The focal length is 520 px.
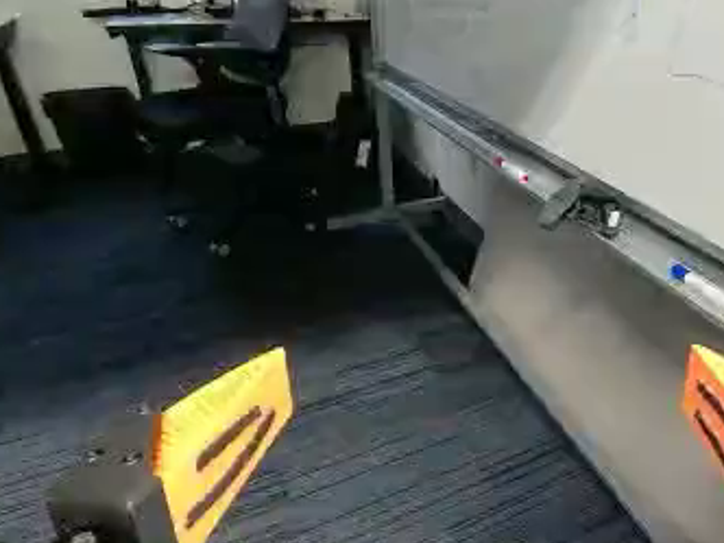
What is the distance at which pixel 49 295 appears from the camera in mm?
2071

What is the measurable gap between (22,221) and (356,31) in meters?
1.912

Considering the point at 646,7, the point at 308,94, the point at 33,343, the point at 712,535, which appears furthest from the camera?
the point at 308,94

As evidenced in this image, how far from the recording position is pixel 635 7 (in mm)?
683

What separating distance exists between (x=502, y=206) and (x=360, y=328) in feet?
1.953

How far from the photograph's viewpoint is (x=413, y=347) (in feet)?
5.255

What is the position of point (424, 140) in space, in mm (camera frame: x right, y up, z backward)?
(305, 642, -2522)

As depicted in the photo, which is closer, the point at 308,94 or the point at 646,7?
the point at 646,7

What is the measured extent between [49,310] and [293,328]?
0.835 meters

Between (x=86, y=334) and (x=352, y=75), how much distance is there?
2136 millimetres

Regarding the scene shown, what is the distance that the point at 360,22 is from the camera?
2747mm

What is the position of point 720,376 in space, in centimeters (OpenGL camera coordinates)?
(10.7, -3.2, -13.9)

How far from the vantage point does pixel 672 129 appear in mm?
667

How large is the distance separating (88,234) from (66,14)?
1.254 m

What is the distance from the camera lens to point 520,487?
1.157 metres

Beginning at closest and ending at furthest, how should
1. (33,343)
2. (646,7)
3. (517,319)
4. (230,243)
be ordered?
(646,7) → (517,319) → (33,343) → (230,243)

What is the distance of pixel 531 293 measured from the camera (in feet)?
4.641

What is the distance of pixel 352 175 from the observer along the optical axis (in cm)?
284.7

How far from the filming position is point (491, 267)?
1652 millimetres

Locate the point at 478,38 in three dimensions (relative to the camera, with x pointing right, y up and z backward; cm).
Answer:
(27.1, 55.0, -117.1)

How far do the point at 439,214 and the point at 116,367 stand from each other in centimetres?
134.9

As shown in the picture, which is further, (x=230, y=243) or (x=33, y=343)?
(x=230, y=243)
